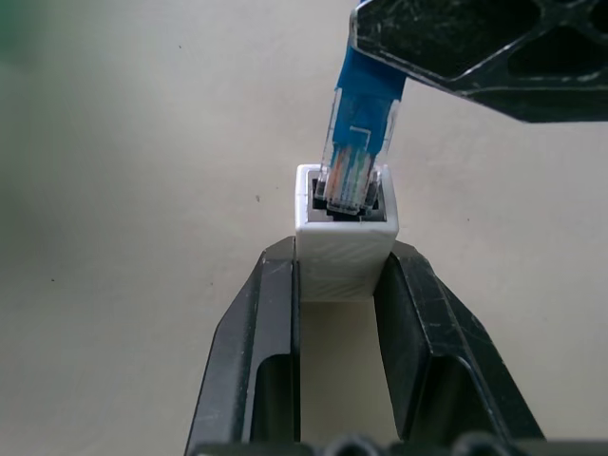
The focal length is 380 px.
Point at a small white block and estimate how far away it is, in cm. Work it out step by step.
Location: (343, 256)
Edges: (295, 232), (397, 232)
Apparent size = 397 - 295 = 102 px
True size: about 2.1 cm
Depth = focal length * true size / apparent size = 380 * 2.1 / 102 = 7.8 cm
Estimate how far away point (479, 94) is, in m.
0.060
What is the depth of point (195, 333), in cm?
9.8
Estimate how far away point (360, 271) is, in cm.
8.6
